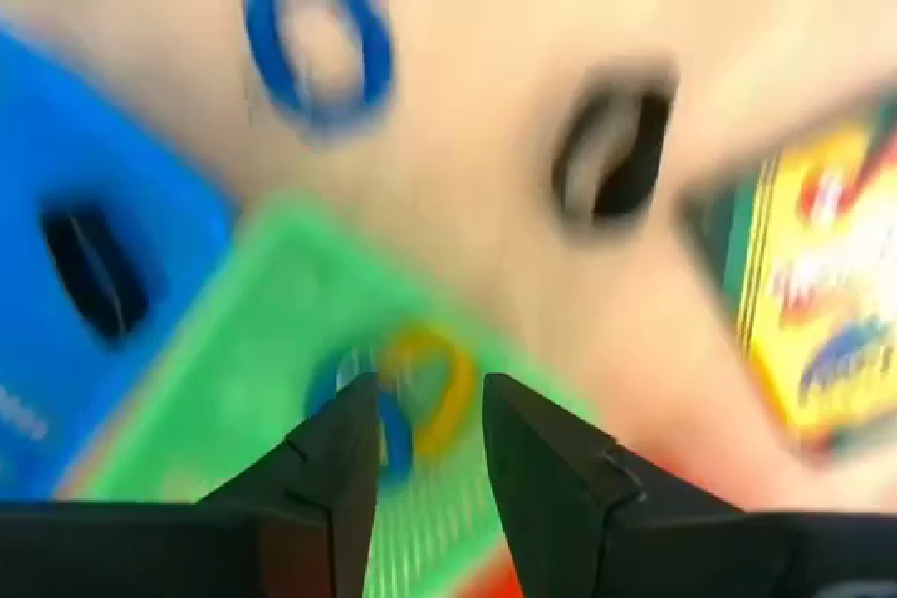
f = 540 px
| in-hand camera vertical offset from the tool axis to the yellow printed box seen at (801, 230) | 1.7 cm up |
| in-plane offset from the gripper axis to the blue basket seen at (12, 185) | 14.8 cm left / 2.9 cm up |
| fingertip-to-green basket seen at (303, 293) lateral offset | 4.0 cm left |
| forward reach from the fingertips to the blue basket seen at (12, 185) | 10.5 cm |
